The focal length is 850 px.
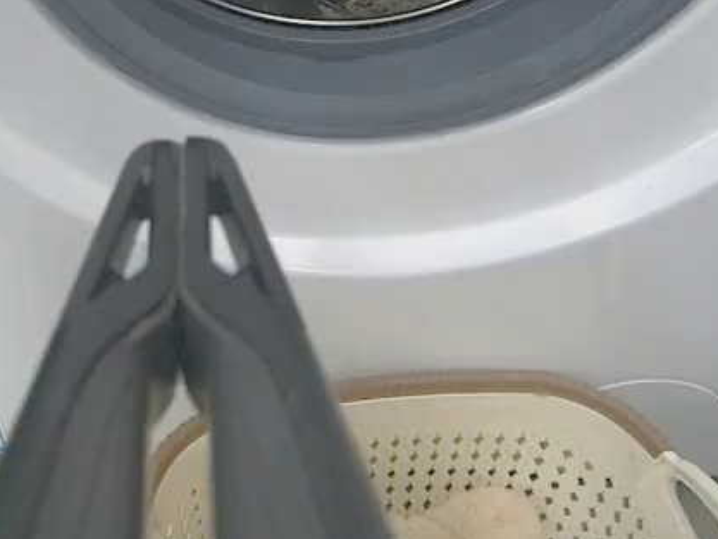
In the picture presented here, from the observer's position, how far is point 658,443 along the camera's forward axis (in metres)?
0.513

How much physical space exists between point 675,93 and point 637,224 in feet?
0.229

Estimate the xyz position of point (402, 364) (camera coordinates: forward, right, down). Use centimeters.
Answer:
(52.8, 2.2, 5.4)

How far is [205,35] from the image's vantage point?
416mm

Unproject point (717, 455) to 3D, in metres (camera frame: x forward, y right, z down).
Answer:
(0.624, 0.228, 0.117)

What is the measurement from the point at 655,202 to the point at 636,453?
15.6 cm

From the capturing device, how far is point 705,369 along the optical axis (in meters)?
0.547

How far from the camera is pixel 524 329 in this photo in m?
0.508

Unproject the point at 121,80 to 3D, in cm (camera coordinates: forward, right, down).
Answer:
(38.8, -11.5, -9.0)

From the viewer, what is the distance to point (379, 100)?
0.406 metres

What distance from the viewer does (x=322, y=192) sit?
448 millimetres

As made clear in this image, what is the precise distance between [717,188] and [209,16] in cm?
26.7

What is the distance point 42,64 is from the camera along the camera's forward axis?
37.6 cm

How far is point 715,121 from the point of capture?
42.5 cm

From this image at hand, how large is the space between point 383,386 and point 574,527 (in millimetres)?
164

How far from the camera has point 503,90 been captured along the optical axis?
0.403 m

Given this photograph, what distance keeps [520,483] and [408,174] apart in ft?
0.798

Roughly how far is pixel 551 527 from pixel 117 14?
0.431 meters
